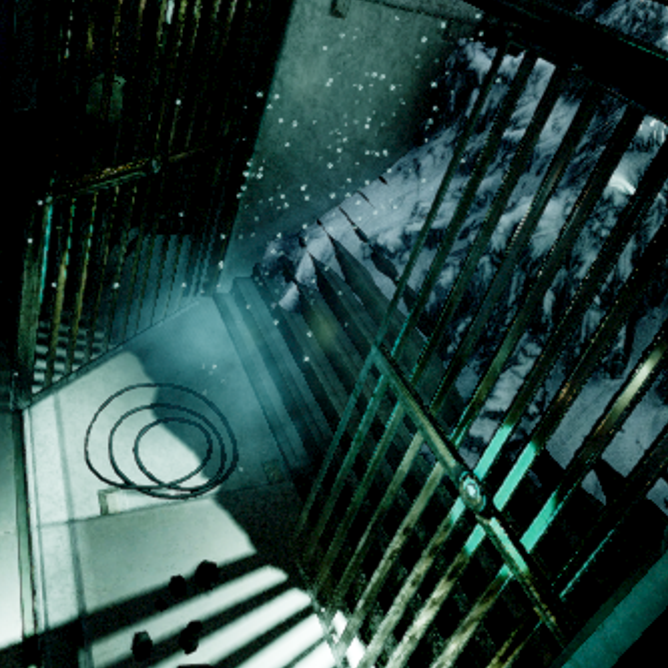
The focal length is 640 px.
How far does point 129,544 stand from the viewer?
3.58 meters

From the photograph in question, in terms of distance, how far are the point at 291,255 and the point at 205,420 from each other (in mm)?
1591

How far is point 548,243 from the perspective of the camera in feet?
11.6

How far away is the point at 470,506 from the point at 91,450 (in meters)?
2.40

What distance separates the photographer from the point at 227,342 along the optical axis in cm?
502

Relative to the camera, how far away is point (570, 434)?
143 inches

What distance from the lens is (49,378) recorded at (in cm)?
400

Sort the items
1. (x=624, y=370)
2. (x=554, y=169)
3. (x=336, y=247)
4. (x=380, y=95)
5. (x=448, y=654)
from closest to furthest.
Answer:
(x=554, y=169), (x=448, y=654), (x=624, y=370), (x=380, y=95), (x=336, y=247)

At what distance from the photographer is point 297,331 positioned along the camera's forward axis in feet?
15.8

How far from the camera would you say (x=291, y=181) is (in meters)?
4.94

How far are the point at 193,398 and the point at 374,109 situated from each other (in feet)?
8.32

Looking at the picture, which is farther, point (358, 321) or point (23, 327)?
point (358, 321)

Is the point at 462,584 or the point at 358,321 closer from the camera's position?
the point at 462,584

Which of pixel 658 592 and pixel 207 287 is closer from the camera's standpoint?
pixel 658 592

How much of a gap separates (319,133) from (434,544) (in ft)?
10.3

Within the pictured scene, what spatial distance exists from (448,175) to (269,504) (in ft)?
7.92

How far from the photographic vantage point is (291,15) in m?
4.01

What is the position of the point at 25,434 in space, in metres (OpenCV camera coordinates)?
(-1.81, 0.56, 3.86)

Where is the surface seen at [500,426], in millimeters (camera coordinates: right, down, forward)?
(572, 297, 2323)

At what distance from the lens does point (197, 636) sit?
331cm

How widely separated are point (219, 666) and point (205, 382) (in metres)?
1.84

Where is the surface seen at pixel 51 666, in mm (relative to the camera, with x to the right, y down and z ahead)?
(-1239, 1413, 3060)

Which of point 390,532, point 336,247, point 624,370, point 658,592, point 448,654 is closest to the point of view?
point 658,592
